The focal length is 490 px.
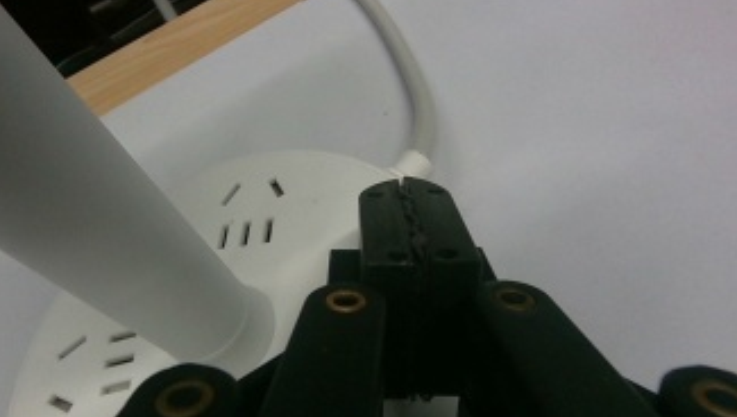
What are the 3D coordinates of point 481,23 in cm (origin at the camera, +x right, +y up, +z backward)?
(4.7, 7.6, -20.4)

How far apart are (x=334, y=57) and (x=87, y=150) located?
0.528 ft

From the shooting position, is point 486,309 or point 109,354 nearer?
point 486,309

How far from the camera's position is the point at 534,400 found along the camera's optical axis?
5.0 cm

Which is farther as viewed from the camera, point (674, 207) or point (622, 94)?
point (622, 94)

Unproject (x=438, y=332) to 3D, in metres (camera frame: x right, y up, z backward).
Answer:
(0.010, -0.018, -0.073)

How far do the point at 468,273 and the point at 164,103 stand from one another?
196 millimetres

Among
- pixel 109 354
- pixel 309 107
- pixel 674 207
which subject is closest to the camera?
pixel 109 354

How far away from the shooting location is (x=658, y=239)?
0.13m

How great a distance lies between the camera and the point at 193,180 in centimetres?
14.5

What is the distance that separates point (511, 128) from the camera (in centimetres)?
16.6

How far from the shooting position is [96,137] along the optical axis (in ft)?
0.22

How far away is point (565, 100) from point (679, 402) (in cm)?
13.4

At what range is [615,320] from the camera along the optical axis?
0.12 m

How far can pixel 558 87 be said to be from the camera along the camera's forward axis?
0.566 feet

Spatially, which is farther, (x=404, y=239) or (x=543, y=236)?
(x=543, y=236)

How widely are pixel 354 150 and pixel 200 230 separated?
0.07m

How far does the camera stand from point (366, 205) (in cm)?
8.7

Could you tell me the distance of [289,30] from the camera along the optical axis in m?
0.23

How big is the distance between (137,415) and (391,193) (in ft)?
0.18

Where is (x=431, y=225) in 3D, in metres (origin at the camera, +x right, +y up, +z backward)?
(0.010, -0.003, -0.079)

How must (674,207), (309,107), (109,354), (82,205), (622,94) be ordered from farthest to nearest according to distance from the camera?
1. (309,107)
2. (622,94)
3. (674,207)
4. (109,354)
5. (82,205)
